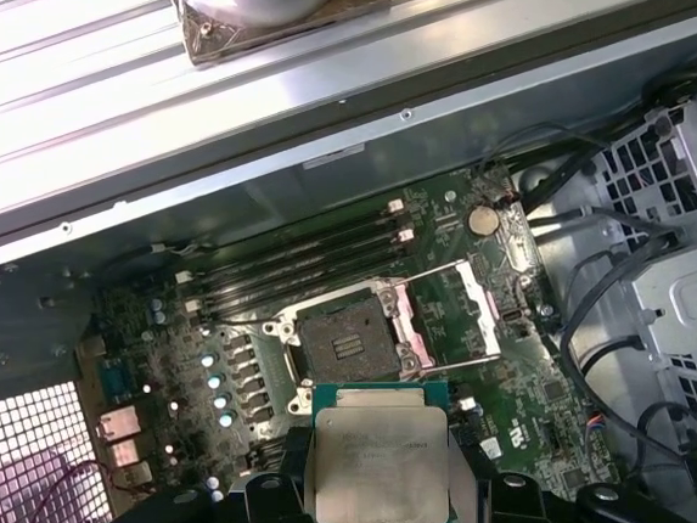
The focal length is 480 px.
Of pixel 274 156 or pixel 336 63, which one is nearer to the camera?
pixel 274 156

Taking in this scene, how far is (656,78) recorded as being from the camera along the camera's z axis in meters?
0.27

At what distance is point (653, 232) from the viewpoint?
28.5 cm

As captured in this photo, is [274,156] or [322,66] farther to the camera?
[322,66]

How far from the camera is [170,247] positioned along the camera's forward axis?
0.30m

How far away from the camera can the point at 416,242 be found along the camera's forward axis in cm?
32.8

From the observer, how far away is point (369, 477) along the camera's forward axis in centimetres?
15.4

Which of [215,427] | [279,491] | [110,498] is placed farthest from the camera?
[215,427]

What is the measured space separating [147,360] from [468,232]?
0.23 metres

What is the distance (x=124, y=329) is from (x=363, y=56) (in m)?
0.26

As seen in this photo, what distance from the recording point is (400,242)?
0.32 m

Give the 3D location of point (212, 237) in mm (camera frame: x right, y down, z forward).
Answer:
(-91, -16, 322)

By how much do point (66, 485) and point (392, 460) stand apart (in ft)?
0.66

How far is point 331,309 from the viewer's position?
326mm

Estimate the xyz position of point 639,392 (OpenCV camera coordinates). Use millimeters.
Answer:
(202, 91, 331)

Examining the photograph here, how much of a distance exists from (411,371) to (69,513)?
0.685 feet

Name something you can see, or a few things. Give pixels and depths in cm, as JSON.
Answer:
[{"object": "cpu", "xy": [377, 464], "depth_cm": 15.5}, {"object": "cover", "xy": [488, 321], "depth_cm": 27.7}]

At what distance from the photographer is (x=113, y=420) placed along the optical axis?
298mm
